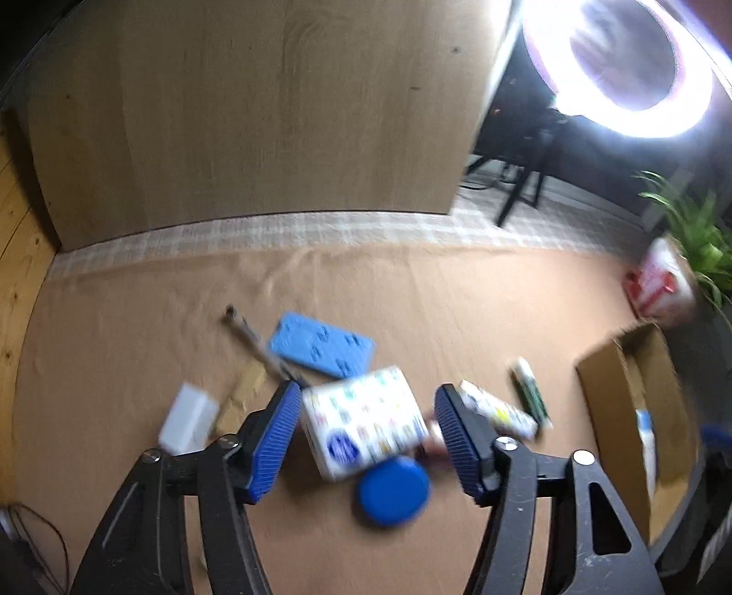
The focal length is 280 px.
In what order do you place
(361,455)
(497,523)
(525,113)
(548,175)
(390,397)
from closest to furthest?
(497,523) < (361,455) < (390,397) < (525,113) < (548,175)

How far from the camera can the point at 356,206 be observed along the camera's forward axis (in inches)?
12.29

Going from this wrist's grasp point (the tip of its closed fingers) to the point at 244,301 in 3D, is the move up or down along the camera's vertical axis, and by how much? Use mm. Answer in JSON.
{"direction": "up", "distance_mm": 44}

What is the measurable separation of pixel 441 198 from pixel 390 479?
308 mm

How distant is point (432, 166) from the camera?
0.29 metres

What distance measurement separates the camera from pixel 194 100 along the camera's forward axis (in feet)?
0.56

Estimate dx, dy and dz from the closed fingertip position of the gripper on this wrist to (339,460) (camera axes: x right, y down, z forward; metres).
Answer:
(-0.016, 0.052, 0.018)

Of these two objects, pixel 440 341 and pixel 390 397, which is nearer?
pixel 390 397

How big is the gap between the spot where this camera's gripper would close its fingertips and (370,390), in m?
0.05

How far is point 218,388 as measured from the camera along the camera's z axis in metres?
0.19

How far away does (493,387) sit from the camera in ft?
0.75

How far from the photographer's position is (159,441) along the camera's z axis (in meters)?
0.13

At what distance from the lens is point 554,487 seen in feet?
0.19

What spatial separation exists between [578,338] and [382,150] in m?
0.32

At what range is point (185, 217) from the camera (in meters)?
0.26

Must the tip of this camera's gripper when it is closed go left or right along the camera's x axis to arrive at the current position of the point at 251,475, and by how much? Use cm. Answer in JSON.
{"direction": "left", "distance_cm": 3.1}

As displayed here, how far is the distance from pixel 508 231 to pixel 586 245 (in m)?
0.22

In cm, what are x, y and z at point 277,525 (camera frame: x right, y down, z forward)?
(-6.3, 14.9, 14.8)

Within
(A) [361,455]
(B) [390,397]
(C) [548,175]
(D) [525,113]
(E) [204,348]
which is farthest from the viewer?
(C) [548,175]

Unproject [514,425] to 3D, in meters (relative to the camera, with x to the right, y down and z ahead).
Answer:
(0.124, 0.096, 0.202)

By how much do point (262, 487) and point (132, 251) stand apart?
1.059 feet

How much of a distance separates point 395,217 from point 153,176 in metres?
0.29

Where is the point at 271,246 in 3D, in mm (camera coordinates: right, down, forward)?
(-98, -67, 271)

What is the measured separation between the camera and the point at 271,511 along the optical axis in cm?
15.3

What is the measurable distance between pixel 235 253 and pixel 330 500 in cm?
23.5

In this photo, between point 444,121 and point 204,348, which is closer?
point 204,348

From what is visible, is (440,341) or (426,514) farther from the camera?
(440,341)
